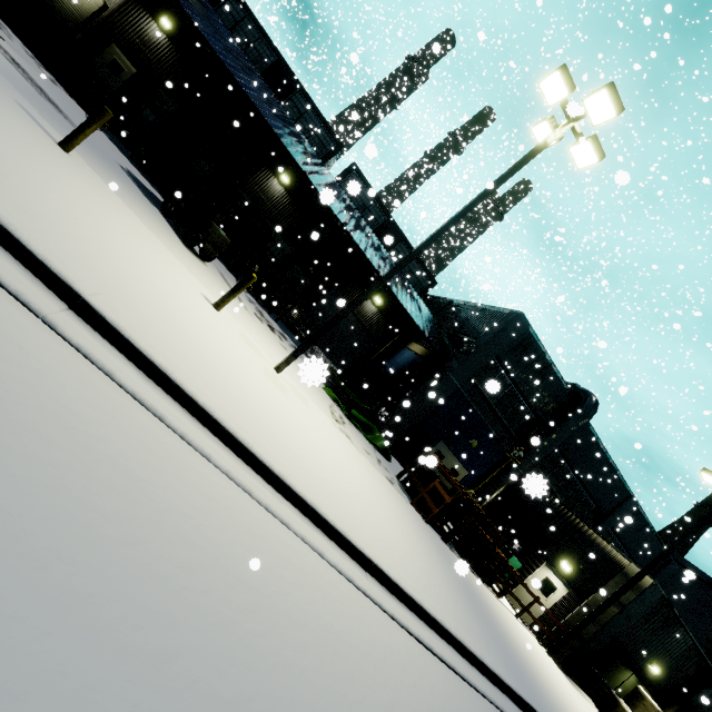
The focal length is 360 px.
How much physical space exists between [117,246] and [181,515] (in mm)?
4614

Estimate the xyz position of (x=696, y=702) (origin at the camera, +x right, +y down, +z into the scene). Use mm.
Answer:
(15714, 15970, 16406)

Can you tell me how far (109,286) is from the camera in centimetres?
427

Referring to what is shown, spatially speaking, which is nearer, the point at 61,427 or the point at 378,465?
the point at 61,427

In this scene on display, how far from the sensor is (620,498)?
23.9 meters

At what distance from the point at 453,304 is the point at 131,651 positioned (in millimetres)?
26006

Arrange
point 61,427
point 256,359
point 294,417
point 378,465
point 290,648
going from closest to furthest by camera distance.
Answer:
point 61,427 → point 290,648 → point 294,417 → point 256,359 → point 378,465

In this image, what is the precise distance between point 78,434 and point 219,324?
5019 millimetres

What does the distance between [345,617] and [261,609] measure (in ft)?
4.74

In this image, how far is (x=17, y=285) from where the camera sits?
320 centimetres

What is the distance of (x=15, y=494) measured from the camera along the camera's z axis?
2016 millimetres

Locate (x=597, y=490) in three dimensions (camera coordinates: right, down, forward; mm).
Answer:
(15824, 8767, 23281)

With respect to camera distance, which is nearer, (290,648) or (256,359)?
(290,648)

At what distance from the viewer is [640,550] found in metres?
25.6

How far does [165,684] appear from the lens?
1965 mm

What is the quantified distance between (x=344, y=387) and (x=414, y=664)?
574 inches

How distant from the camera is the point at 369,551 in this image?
5.25 meters

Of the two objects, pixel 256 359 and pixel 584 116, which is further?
pixel 584 116

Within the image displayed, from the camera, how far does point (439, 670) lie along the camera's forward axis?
5.15 meters

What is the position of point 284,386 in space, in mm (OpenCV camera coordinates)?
(-1693, 722, 8398)

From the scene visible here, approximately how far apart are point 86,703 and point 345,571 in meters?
3.44

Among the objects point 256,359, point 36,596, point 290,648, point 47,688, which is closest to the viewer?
point 47,688

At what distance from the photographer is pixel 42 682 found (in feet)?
5.12
